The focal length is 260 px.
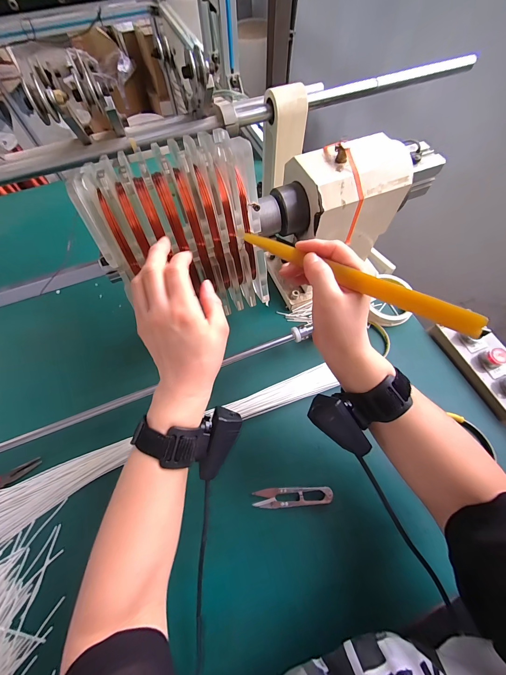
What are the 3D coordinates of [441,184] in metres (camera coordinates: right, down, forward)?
(0.736, -0.598, 1.033)

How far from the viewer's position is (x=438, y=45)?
802 millimetres

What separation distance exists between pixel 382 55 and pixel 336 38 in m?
0.215

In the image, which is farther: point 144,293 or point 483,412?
point 483,412

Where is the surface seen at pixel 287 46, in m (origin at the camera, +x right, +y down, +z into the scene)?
(0.052, -0.437, 0.398)

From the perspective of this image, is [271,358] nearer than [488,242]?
Yes

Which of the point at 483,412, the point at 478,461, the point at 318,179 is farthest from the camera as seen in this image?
the point at 483,412

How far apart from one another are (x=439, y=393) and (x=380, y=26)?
1.277 m

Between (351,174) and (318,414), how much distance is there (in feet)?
0.907

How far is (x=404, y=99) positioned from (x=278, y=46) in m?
0.945

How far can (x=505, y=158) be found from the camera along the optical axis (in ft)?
2.505

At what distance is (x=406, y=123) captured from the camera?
106.3 cm

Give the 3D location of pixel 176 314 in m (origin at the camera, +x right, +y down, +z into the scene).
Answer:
(-0.063, -0.019, 0.219)

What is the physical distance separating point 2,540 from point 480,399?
692 mm

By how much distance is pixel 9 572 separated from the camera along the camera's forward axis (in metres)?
0.322

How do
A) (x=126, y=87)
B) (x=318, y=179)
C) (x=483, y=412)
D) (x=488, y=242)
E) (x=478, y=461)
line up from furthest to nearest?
(x=126, y=87), (x=488, y=242), (x=483, y=412), (x=318, y=179), (x=478, y=461)

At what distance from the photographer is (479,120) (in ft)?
2.688

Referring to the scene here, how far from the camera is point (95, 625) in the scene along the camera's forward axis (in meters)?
0.196

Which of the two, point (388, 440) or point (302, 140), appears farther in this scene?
point (302, 140)

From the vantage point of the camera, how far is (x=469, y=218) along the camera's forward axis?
99.0cm

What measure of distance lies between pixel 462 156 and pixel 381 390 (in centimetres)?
112.3

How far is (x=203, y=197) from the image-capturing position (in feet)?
0.890

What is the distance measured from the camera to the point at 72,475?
0.357 meters
